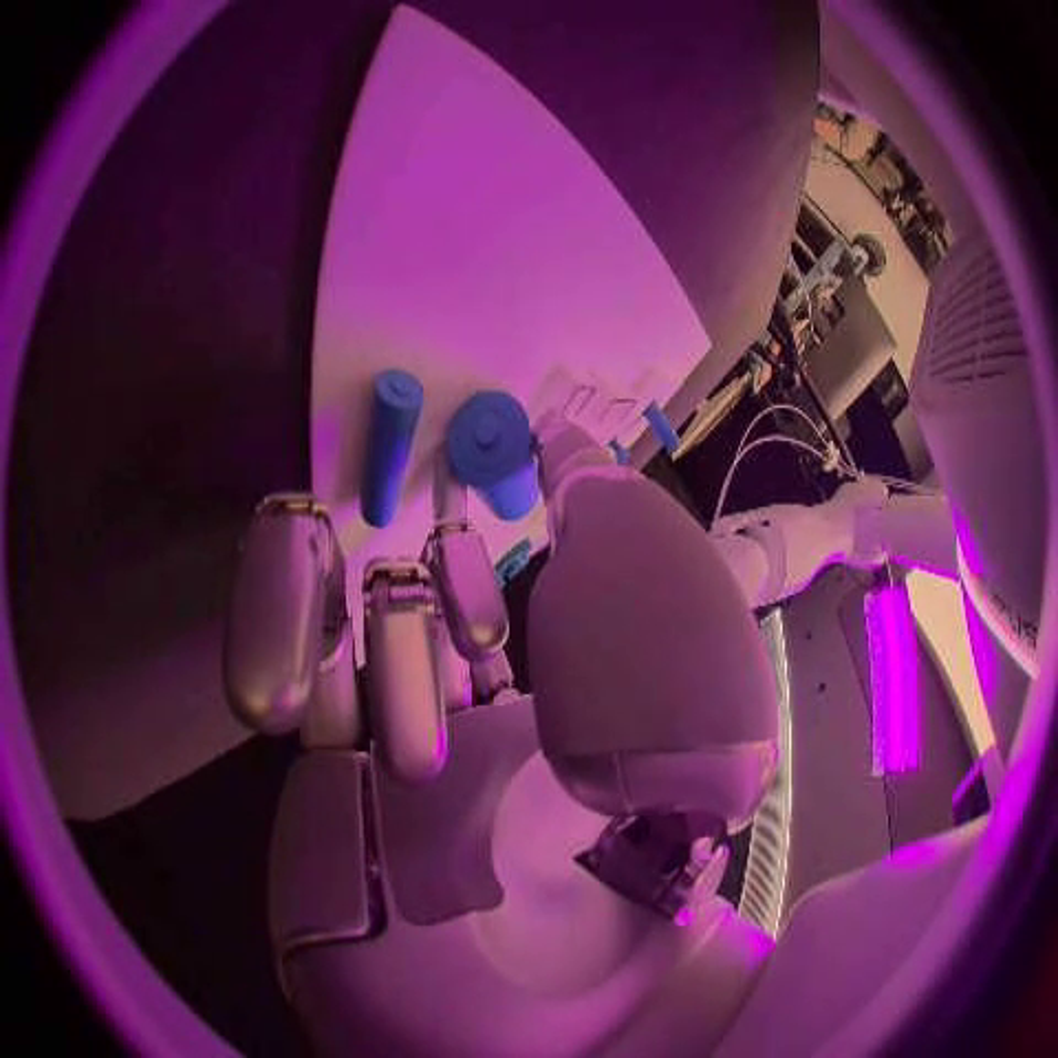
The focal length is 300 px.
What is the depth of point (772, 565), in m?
0.309
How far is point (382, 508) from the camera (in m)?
0.109
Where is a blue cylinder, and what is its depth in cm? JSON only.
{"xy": [391, 439], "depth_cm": 8.7}
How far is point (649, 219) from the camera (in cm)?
9.3
